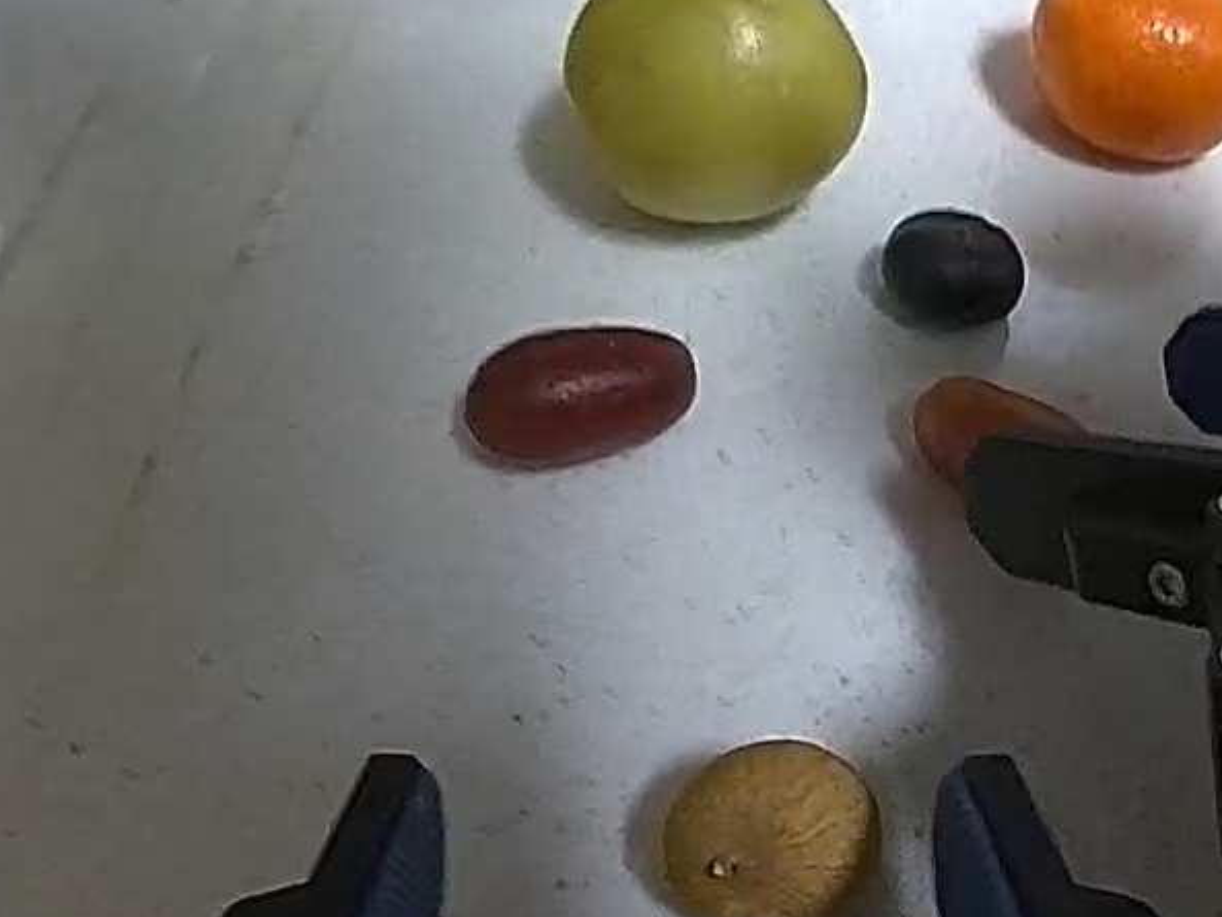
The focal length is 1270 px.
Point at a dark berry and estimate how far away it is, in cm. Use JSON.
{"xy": [951, 268], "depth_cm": 19.0}
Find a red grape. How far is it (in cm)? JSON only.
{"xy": [578, 396], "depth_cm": 17.1}
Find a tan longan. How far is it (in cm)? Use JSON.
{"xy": [767, 837], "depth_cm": 12.7}
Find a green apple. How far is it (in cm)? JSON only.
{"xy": [718, 73], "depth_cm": 18.0}
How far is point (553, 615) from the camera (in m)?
0.164
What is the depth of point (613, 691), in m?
0.157
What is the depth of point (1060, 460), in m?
0.138
